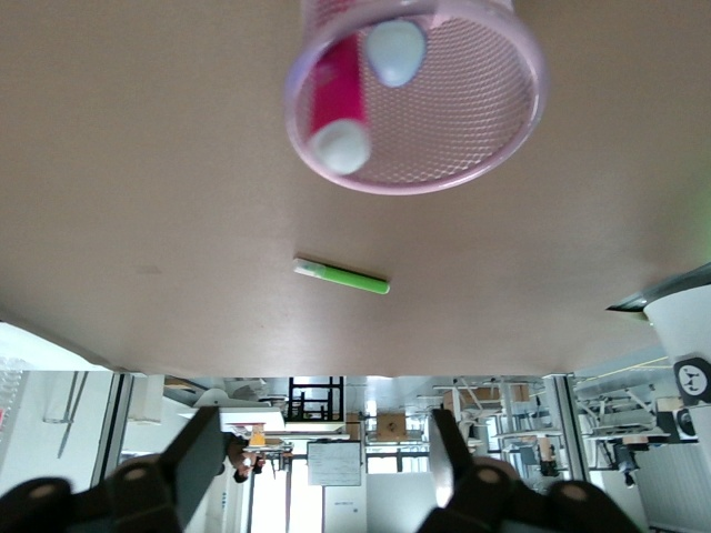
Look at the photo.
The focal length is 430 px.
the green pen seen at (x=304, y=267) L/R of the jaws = left
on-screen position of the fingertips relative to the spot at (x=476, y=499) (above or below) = above
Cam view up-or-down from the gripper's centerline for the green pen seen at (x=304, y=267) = up
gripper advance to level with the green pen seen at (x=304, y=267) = 0.32 m
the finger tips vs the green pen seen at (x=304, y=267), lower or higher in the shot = lower
